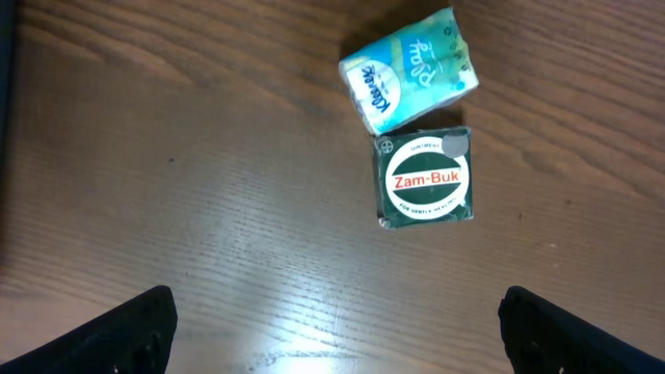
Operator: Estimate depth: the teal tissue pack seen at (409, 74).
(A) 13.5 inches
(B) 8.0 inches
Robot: (B)
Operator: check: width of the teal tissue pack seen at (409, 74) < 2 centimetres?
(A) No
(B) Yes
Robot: (A)
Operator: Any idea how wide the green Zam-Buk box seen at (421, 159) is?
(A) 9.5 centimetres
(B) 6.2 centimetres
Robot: (B)
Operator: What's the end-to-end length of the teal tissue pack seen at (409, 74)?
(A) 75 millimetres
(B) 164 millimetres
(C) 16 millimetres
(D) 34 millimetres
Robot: (A)
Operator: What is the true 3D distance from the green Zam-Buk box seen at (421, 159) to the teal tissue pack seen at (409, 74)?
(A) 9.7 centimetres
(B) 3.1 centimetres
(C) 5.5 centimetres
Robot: (C)
